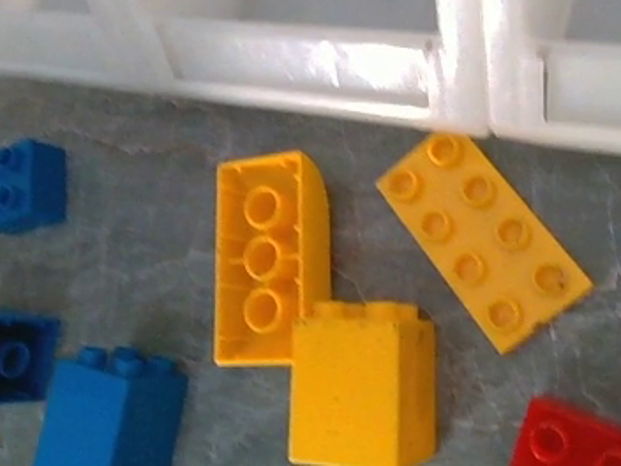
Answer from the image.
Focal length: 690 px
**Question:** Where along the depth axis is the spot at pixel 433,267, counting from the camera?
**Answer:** 21.4 centimeters

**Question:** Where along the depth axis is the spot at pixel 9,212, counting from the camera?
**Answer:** 27.8 centimeters

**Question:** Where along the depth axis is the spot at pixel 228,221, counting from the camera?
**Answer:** 22.7 centimeters

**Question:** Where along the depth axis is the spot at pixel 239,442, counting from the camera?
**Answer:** 23.8 centimeters

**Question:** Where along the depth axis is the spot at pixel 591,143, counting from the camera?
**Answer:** 16.7 centimeters

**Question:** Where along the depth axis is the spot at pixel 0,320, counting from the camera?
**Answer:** 26.1 centimeters

